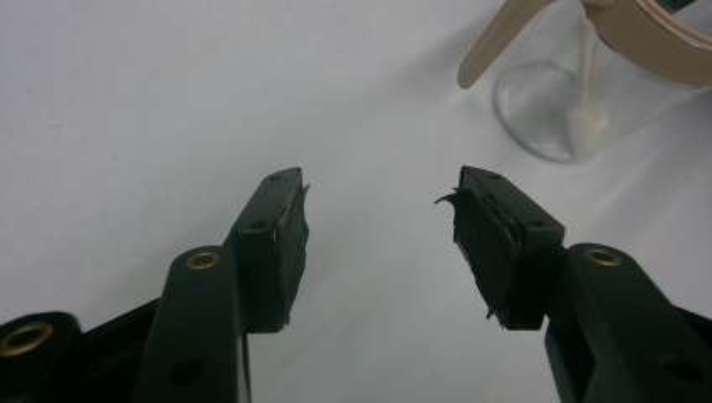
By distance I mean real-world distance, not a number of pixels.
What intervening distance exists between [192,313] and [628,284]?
0.076 meters

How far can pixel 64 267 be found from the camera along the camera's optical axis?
0.155 meters

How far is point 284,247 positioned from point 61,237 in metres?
0.137

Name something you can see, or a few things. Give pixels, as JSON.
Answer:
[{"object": "jar", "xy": [580, 108]}]

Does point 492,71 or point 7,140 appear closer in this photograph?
point 7,140

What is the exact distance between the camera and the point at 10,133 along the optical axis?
0.170m

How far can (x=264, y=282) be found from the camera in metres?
0.078

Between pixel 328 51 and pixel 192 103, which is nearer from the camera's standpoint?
pixel 192 103

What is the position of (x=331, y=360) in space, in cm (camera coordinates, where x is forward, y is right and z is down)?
(16.1, -1.1, 7.0)

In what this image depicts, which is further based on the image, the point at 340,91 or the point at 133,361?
the point at 340,91

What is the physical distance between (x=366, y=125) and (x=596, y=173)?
14.6cm

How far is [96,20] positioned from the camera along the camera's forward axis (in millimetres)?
199

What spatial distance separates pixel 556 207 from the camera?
0.688 feet

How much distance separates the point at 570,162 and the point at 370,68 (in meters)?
0.135

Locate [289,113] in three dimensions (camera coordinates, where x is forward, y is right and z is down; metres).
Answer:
(0.200, -0.036, -0.049)

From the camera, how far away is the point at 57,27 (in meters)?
0.194

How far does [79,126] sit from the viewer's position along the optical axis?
0.177 meters

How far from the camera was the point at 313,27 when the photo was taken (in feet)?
0.731
